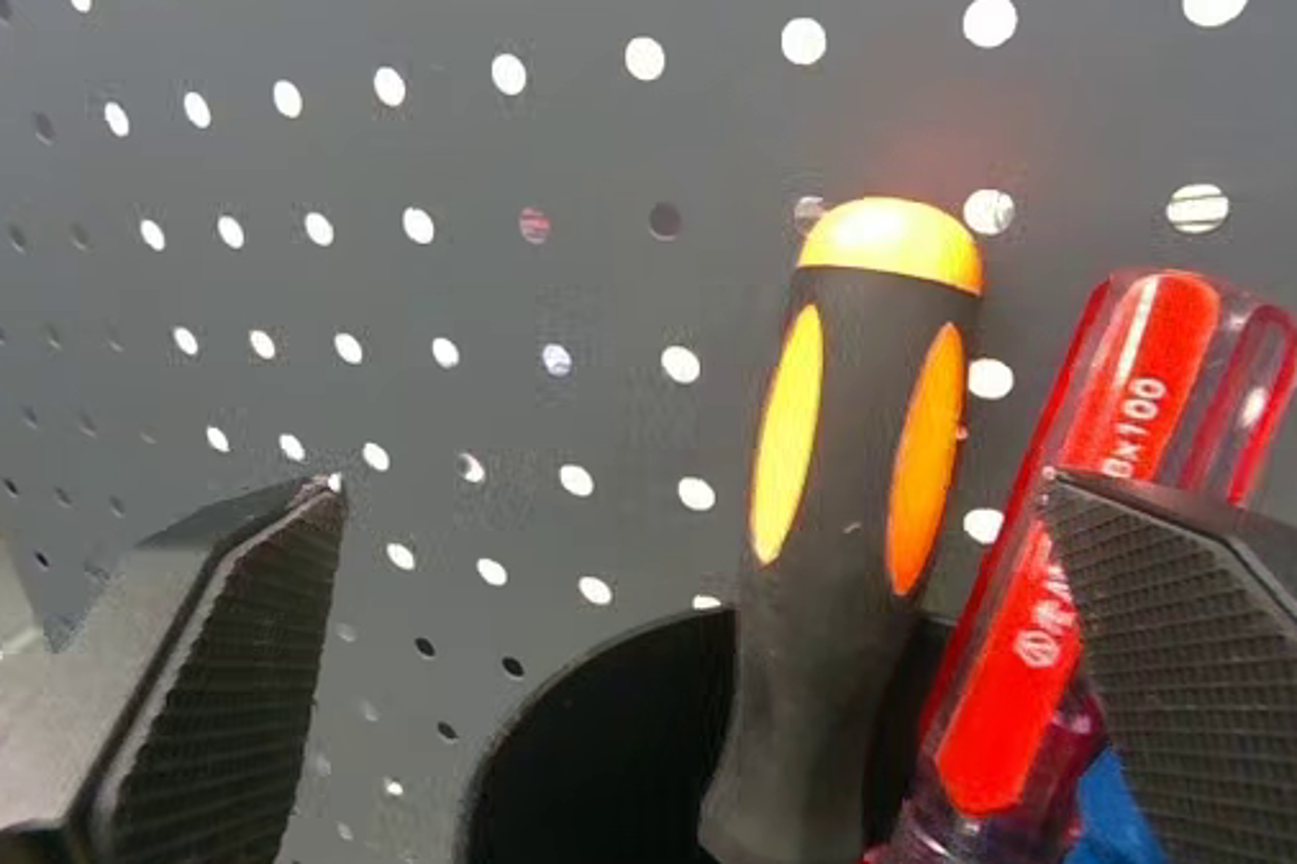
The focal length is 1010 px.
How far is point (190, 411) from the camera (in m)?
0.23
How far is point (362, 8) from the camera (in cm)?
16.6
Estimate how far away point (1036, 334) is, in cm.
13.8
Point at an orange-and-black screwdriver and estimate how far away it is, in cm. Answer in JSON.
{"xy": [865, 396], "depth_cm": 13.4}
